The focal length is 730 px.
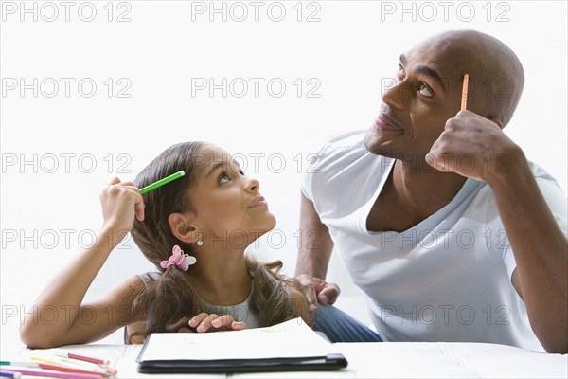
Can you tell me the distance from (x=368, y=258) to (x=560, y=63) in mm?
914

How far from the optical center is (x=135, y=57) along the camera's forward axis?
72.4 inches

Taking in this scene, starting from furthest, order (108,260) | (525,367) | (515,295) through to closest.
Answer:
(108,260) → (515,295) → (525,367)

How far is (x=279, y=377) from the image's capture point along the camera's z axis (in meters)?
0.89

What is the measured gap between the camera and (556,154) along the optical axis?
6.66 ft

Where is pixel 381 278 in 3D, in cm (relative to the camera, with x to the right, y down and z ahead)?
(20, 18, 148)

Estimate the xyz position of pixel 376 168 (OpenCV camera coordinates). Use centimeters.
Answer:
(20, -5, 158)

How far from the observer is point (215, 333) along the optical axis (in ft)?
3.57

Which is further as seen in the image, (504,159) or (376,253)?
(376,253)

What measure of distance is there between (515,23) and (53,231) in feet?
4.38

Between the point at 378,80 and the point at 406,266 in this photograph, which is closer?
the point at 406,266

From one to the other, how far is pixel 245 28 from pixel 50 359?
1.17 m

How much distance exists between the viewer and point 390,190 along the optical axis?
5.04ft

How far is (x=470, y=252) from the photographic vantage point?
139 cm

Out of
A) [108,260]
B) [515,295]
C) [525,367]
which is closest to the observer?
[525,367]

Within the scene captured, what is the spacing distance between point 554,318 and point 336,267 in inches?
36.1

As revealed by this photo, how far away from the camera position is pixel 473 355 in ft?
3.48

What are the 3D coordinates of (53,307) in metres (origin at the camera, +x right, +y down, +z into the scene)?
(-0.35, 0.18, 1.11)

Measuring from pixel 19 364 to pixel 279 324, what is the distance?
1.30ft

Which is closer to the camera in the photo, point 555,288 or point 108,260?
point 555,288

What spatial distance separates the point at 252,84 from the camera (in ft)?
6.23

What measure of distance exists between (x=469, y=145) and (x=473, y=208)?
0.80ft

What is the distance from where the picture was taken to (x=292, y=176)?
1960 millimetres
